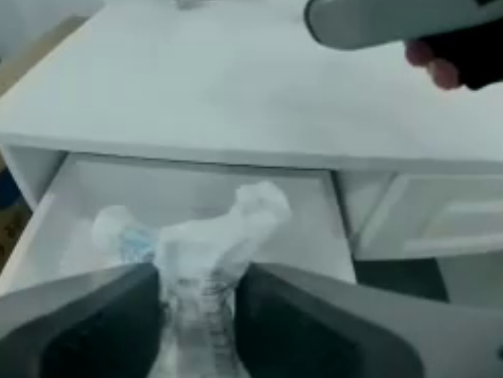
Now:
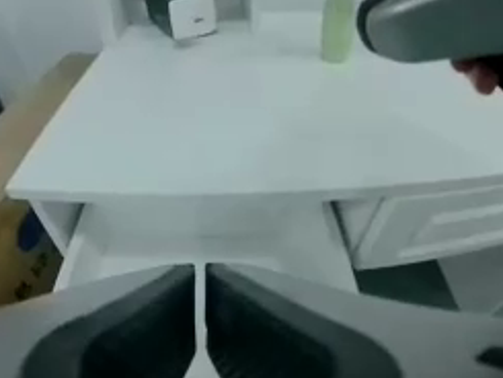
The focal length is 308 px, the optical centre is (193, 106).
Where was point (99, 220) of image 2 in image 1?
[77, 179]
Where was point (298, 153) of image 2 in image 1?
[300, 115]
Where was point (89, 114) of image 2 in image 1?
[76, 62]
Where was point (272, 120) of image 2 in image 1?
[273, 80]
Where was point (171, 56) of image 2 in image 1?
[173, 15]
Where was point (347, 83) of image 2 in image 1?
[361, 54]
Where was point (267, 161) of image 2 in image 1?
[264, 120]
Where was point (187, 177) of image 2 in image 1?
[170, 129]
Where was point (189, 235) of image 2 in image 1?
[175, 206]
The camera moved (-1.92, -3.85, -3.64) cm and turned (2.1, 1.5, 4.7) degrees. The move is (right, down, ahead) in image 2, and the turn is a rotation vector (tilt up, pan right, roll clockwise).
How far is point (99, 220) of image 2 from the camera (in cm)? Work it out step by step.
Match in image 1: (77, 179)
Lens distortion: too large to triangulate
Depth by eye: about 42.5 cm
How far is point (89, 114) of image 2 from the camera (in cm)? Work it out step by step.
Match in image 1: (76, 62)
Lens distortion: small
Corrected for the turn = (76, 62) rotated by (-2.1, -1.5, -4.7) degrees = (64, 83)
Parallax in y = 83 - 114 = -31 px
Pixels from centre = 83 - 106 = -23 px
Depth = (focal length * move down - pixels from centre * move ahead) / parallax = (308 * (-3.85) - (-23) * (-3.64)) / (-31) = (-1185.8 - 83.72) / (-31) = -1269.52 / (-31) = 41.0 cm
